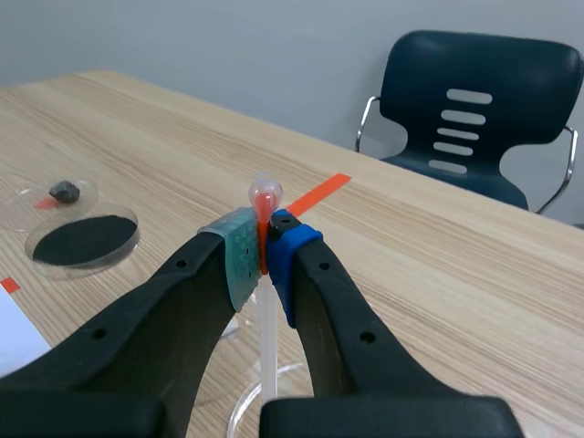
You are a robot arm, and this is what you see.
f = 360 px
Prompt: Which lies at a shorter distance from the camera: the pipette at pixel [265, 195] or the spot at pixel [547, 320]?
Response: the pipette at pixel [265, 195]

Prompt: How far does the spot at pixel [398, 112] lie from the point of view of this shot, in m? Round it.
Response: 1.00 metres

Prompt: Is the spot at pixel [415, 117] nearer than 0.69 metres to the camera or not? Write 1 for yes and 0 for no.
Response: 0

Prompt: Which is the more faraway one, the spot at pixel [215, 109] or the spot at pixel [475, 167]?
Response: the spot at pixel [475, 167]

